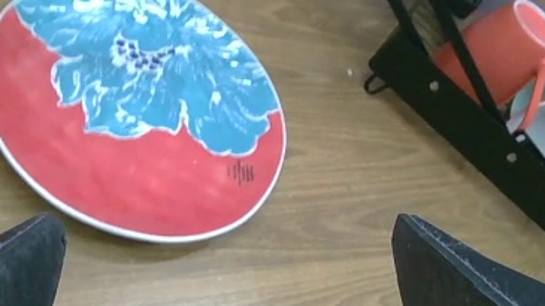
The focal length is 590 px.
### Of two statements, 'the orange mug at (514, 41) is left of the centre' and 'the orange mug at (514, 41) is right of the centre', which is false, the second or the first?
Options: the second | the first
the first

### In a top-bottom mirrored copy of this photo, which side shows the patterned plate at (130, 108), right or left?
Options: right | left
left

